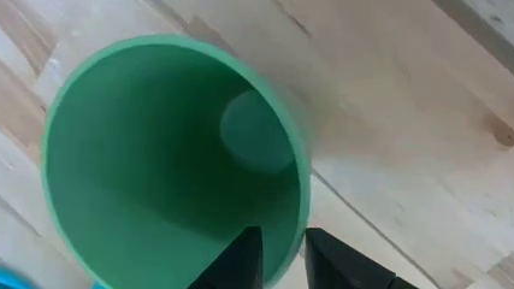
Q1. For this frame, decide whether the end effector is aligned with the green cup at pixel column 176, row 166 to within 30 millimeters. Answer in JSON.
A1. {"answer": false}

Q2. Tell me how much farther the gripper must advance to line up with the green cup at pixel column 176, row 166. Answer in millimeters. Roughly is fine. Answer in JSON.
A2. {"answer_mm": 87}

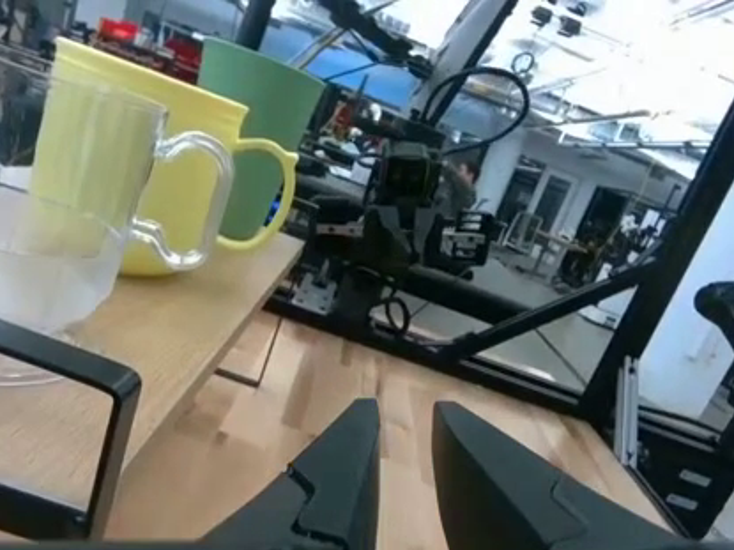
Q3. Tell me how much farther the gripper must advance to line up with the yellow mug at pixel column 183, row 179. Answer in millimeters. Roughly is fine. Answer in JSON.
A3. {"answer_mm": 175}

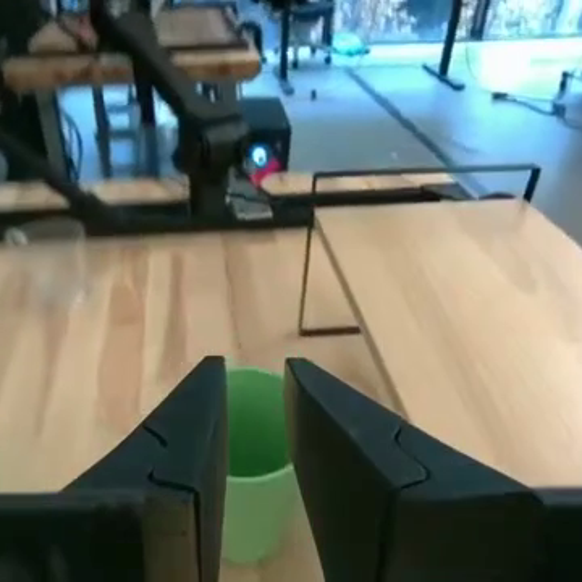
Q4. Tell me how much farther the gripper must advance to line up with the green cup at pixel column 275, row 495. Answer in millimeters. Roughly is fine. Answer in JSON.
A4. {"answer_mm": 144}

